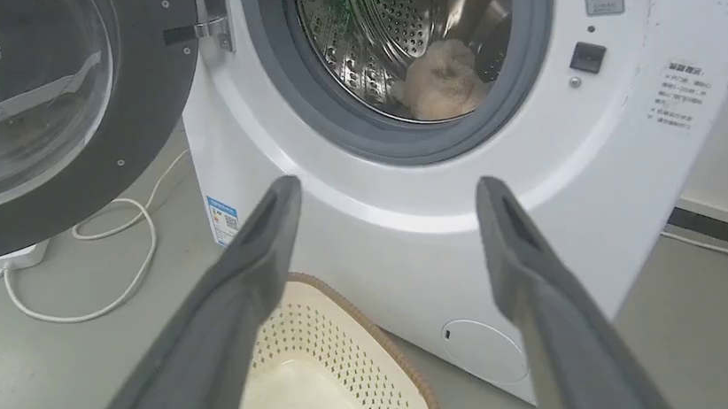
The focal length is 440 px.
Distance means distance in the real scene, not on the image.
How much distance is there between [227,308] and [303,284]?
515mm

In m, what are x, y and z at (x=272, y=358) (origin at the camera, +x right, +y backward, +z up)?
(-0.131, -0.644, -0.219)

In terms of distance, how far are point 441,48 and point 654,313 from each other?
1.890 feet

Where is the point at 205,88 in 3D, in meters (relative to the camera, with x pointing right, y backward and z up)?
(-0.213, -0.578, 0.157)

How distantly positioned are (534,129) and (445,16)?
45.1 cm

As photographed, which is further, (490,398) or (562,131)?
(490,398)

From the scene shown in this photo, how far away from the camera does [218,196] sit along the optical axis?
709mm

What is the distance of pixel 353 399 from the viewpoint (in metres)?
0.604

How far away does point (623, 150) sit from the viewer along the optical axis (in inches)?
13.22

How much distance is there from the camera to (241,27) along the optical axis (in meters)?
0.511

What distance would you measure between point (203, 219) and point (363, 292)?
17.09 inches

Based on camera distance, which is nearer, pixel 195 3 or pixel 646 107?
pixel 646 107

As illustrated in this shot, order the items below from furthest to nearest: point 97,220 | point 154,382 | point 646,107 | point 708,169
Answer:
point 97,220, point 708,169, point 646,107, point 154,382

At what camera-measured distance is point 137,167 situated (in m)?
0.526

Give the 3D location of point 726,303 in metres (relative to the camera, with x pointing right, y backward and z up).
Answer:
(0.634, -0.736, -0.174)

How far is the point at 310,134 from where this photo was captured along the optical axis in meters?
0.546

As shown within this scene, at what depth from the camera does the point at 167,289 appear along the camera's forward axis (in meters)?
0.769

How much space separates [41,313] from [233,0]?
24.06 inches

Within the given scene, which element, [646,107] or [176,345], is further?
[646,107]

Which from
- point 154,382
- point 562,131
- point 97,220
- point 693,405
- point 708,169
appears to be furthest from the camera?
point 97,220

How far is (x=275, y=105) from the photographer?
0.551 metres

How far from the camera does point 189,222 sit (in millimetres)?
900

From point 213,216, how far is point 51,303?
305 millimetres
